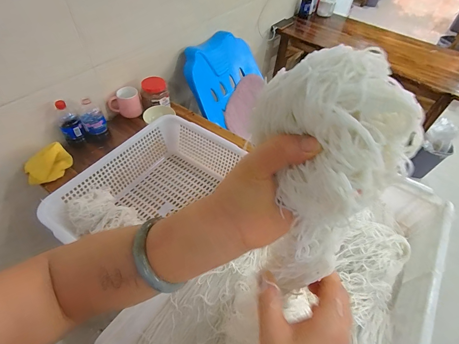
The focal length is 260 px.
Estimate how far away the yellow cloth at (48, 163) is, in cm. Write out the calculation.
Endpoints: (28, 183), (69, 154)
Real span ~ 15.5 cm
Apparent span = sqrt((69 - 28)**2 + (183 - 154)**2) = 50 px
Depth = focal length * real span / apparent span = 260 * 15.5 / 50 = 80.6 cm
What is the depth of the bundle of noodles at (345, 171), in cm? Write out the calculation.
Endpoints: (401, 87), (266, 266)
Real span ~ 18.6 cm
Apparent span = sqrt((401 - 266)**2 + (266 - 87)**2) = 224 px
Depth = focal length * real span / apparent span = 260 * 18.6 / 224 = 21.6 cm
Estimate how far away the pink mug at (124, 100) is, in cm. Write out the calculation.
Endpoints: (107, 102), (141, 102)
Real span ~ 13.4 cm
Apparent span = 141 - 107 = 34 px
Depth = focal length * real span / apparent span = 260 * 13.4 / 34 = 102.5 cm
